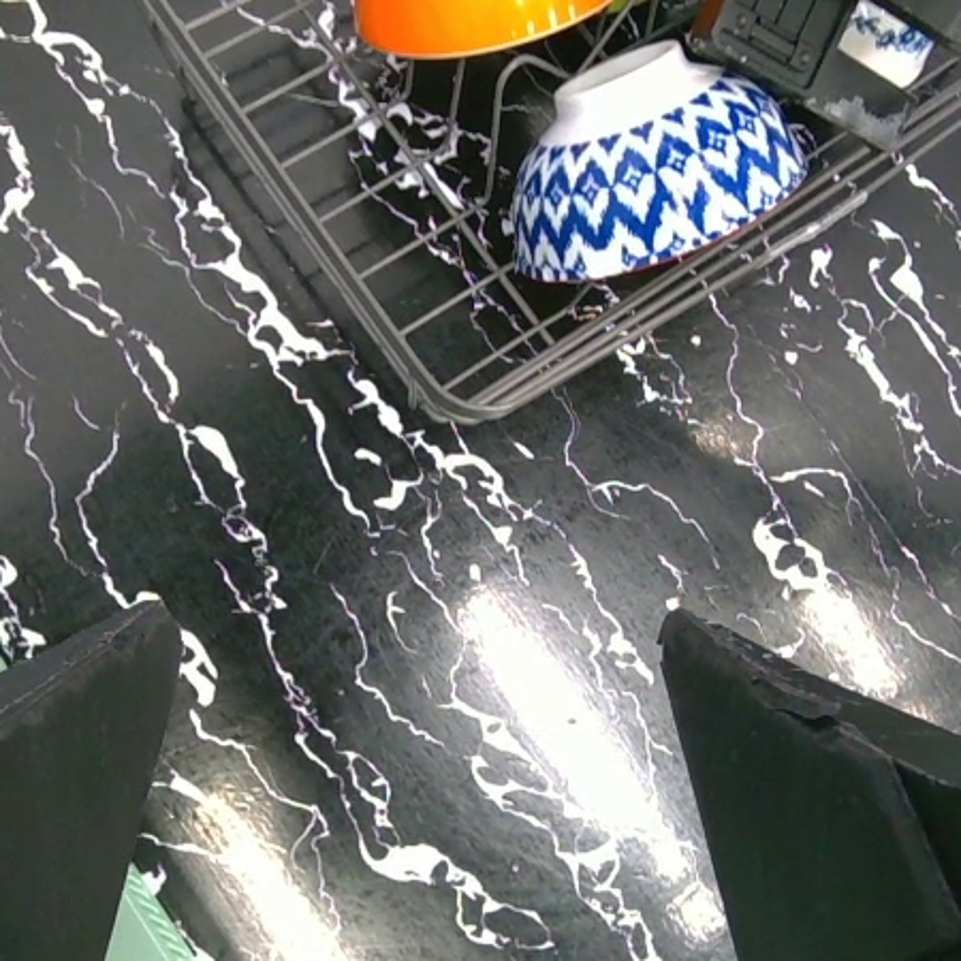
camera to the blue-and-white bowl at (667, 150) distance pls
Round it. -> 29 cm.
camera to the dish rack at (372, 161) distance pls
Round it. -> 39 cm.
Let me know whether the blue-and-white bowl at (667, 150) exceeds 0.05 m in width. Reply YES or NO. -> YES.
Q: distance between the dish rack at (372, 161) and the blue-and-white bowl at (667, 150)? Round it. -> 15 cm.
